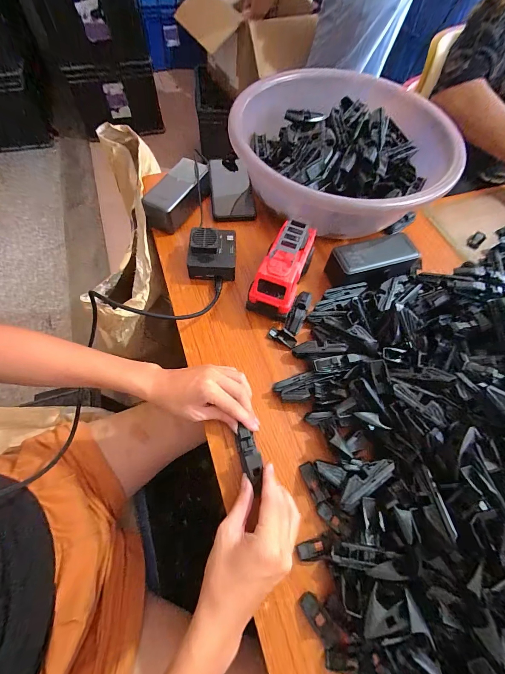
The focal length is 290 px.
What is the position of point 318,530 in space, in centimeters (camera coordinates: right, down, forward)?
(7.0, 20.6, 30.8)

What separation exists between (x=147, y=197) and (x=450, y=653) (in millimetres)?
631

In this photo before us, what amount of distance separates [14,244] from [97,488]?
4.761ft

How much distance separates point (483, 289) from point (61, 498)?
0.652m

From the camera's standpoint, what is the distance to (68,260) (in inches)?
51.86

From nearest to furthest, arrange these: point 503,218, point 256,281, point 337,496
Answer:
point 337,496 < point 256,281 < point 503,218

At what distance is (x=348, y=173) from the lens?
17.56 inches

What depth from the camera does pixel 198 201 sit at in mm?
508

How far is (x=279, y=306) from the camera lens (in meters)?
0.395

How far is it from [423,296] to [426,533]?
0.988 feet

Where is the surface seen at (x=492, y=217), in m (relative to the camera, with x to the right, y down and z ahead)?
(0.451, -0.225, 0.543)

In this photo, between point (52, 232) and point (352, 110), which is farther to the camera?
point (52, 232)

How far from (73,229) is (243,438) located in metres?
1.583

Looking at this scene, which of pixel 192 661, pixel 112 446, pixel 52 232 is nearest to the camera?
pixel 192 661

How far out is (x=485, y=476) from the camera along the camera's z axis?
11.07 inches

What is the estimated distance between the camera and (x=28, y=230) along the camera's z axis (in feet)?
4.661

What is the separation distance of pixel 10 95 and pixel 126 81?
655 mm

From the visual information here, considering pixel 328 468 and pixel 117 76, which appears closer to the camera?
pixel 328 468

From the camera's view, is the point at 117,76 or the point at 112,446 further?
the point at 117,76

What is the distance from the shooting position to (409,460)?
1.013 feet

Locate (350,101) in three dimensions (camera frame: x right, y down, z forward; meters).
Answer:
(0.178, -0.429, 0.527)

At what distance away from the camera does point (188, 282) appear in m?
0.449

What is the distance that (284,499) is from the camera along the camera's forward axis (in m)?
0.282
